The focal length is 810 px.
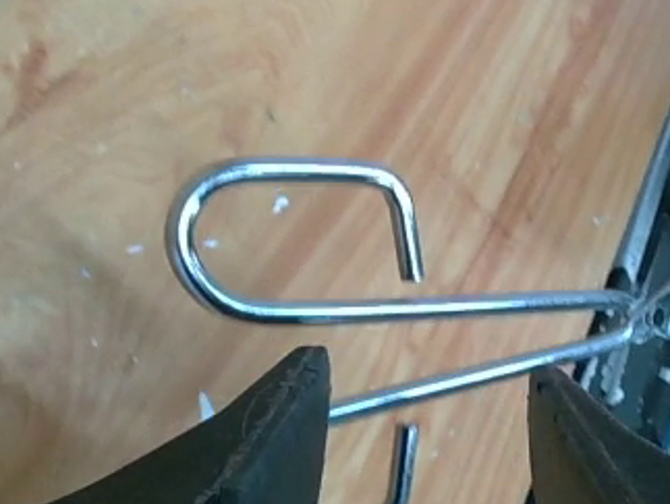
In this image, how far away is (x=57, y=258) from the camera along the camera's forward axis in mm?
191

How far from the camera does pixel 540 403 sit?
123 mm

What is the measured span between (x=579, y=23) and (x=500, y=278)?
0.141 meters

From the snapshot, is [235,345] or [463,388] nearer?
[235,345]

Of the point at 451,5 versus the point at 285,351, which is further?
the point at 451,5

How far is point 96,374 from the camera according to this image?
0.192 m

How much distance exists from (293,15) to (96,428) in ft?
0.436

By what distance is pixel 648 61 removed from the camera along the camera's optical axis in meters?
0.397

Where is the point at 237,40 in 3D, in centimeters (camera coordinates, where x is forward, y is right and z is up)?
(23.4, -2.7, 6.0)

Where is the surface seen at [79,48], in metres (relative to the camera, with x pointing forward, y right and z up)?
(0.203, -0.061, 0.049)

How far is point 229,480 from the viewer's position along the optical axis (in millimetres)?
86

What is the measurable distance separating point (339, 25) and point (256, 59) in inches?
1.47

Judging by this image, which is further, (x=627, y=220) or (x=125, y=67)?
(x=627, y=220)

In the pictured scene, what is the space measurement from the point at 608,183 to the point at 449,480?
164mm

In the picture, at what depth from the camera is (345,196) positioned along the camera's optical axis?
0.250 metres

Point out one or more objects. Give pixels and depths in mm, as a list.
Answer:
- tweezers (476,310): 276 mm

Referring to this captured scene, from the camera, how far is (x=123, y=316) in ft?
0.652

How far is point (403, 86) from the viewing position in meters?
0.275
